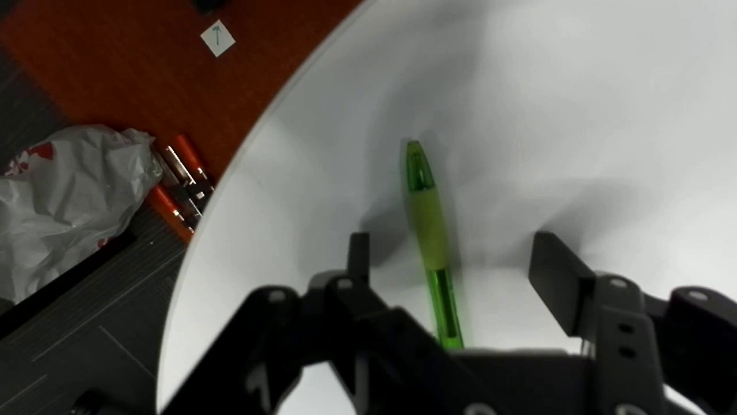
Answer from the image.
1. Say how far point (27, 143) is from the pen near (432, 233).
Around 1116 mm.
2. How distant is point (18, 362) from point (642, 138)?
The distance is about 1535 mm.
3. Please report the distance between the lens and the pen near (432, 233).
It's about 160 mm away.
4. Compare the depth of point (27, 143) and point (318, 248). Which is farther?
Point (27, 143) sits farther back.
